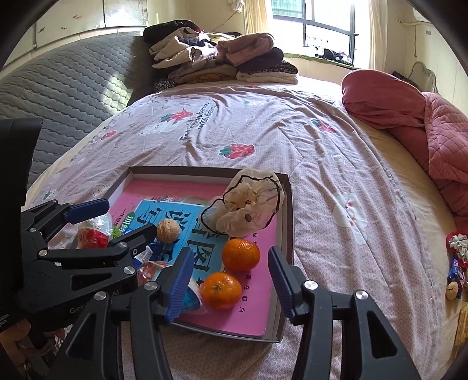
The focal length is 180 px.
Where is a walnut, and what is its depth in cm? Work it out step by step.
Location: (168, 227)
Edge pixels: (168, 218), (168, 243)
Apparent size = 243 - 218 = 25 px
Physical size: about 3.1 cm
Depth = focal length * physical size / apparent size = 180 * 3.1 / 25 = 22.3 cm
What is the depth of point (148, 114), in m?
0.570
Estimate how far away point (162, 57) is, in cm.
84.2
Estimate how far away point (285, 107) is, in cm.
50.4
